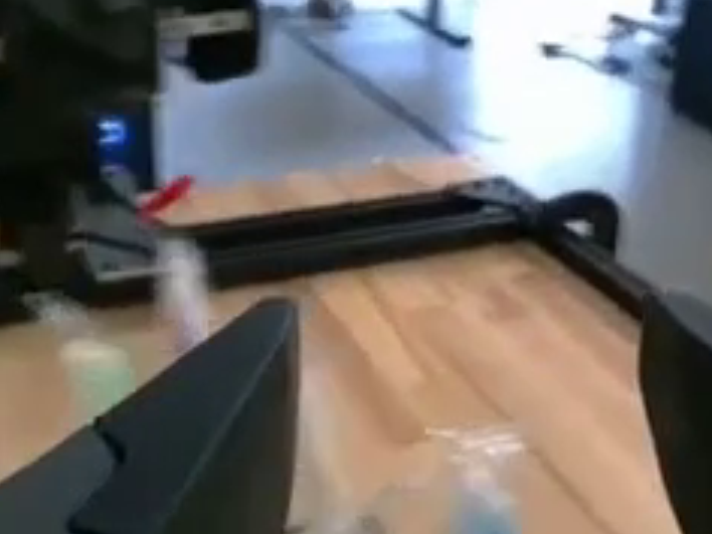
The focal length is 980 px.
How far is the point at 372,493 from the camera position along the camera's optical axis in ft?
1.65

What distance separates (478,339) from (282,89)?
119.35 inches

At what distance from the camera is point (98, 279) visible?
647 millimetres

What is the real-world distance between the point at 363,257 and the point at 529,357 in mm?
156

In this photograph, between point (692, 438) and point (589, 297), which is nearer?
point (692, 438)

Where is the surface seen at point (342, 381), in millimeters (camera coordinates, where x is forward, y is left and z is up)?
(588, 7, -66)

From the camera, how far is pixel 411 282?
2.268 ft

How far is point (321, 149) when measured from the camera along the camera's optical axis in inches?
121.31

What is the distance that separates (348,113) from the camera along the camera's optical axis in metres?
3.36

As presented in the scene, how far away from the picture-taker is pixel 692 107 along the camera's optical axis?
134.17 inches

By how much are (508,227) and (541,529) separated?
0.31 meters

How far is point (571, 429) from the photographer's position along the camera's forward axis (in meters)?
0.55

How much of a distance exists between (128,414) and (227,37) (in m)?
0.43

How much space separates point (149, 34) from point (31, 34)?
0.162 feet

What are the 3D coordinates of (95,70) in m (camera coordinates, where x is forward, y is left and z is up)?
(0.416, 0.110, 0.084)

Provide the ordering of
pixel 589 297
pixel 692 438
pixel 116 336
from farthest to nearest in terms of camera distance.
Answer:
pixel 589 297 → pixel 116 336 → pixel 692 438

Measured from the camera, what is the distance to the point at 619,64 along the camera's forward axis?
3966 mm

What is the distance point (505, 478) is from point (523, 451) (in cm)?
2.5

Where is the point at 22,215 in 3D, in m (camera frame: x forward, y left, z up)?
(0.615, 0.205, 0.033)

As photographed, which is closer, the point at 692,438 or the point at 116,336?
the point at 692,438

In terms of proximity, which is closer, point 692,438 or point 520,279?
point 692,438

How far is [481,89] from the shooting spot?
11.958ft

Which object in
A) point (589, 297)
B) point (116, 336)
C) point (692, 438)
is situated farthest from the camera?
point (589, 297)
